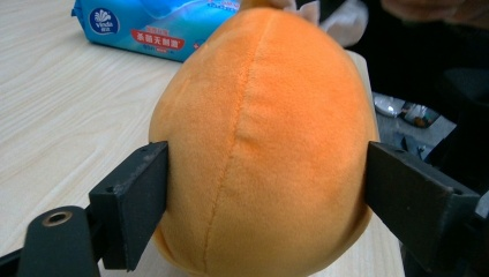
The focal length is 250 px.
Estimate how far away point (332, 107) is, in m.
0.08
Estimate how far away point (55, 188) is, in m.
0.16
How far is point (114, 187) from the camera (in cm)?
6.1
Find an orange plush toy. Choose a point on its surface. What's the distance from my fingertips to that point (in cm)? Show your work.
Where the fingertips would meet: pixel (267, 153), depth ≈ 11.2 cm
Orange plush toy: pixel (263, 120), depth ≈ 7.3 cm
Forward = object depth − fingertip depth = 7.3 − 11.2 = -3.9 cm
Right of the fingertips ≈ -0.5 cm
Down from the fingertips ≈ -1.2 cm
Straight-line distance = √(forward² + right² + down²) = √((-3.9)² + (-0.5)² + (-1.2)²) = 4.1 cm
